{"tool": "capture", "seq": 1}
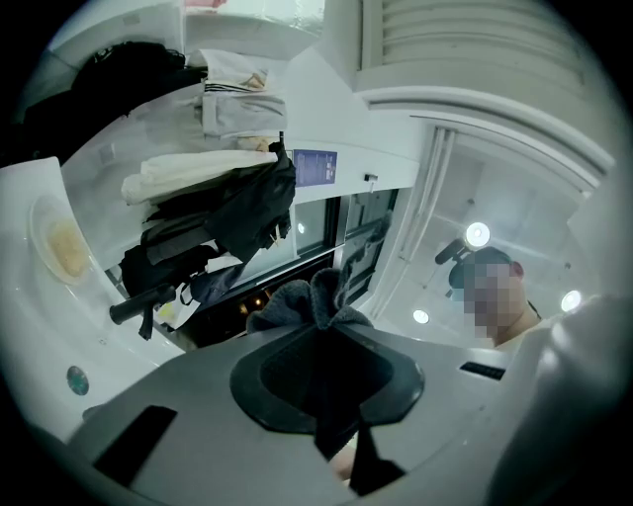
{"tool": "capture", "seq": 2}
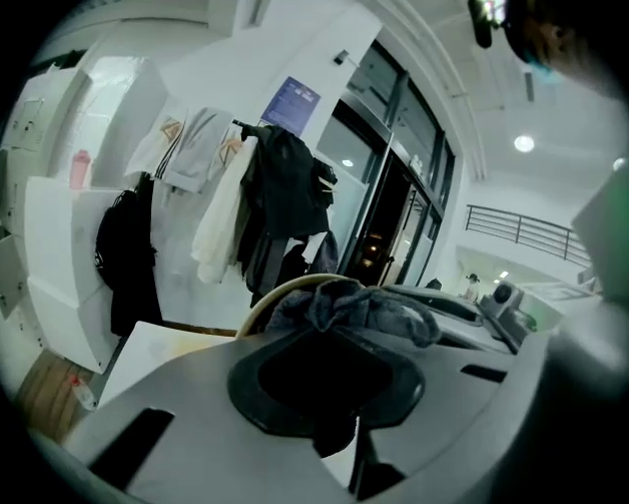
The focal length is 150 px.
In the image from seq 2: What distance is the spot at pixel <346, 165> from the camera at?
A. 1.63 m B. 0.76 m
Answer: A.
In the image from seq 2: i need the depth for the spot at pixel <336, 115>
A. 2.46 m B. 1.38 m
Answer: B.
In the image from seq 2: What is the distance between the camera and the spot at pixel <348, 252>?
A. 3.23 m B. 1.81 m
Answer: B.
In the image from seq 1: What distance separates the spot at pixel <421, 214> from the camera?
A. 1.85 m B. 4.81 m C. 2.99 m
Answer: C.
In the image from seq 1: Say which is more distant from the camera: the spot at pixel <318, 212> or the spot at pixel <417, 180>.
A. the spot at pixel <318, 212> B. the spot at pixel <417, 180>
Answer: B.
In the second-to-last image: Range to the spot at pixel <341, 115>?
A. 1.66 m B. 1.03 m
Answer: B.
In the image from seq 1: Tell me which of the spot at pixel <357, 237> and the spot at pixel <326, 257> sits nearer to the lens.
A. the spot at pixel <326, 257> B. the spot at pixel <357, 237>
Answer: A.
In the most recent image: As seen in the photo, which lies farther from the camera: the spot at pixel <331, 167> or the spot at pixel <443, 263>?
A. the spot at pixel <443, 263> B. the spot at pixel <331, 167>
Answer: A.
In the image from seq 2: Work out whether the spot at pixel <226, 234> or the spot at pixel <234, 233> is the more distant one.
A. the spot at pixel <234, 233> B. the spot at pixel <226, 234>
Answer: A.
